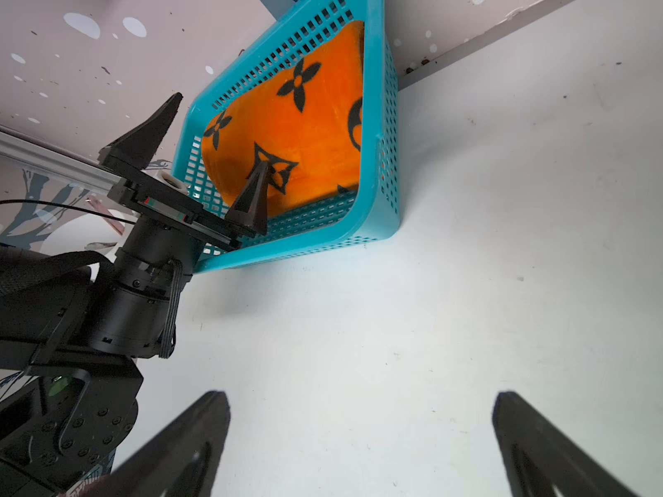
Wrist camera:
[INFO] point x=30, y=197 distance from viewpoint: 56.6 cm
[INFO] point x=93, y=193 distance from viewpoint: 62.9 cm
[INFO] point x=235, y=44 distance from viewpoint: 36.9 cm
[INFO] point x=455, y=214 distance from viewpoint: 24.2 cm
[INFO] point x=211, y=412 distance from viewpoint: 9.1 cm
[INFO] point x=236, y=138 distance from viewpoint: 34.3 cm
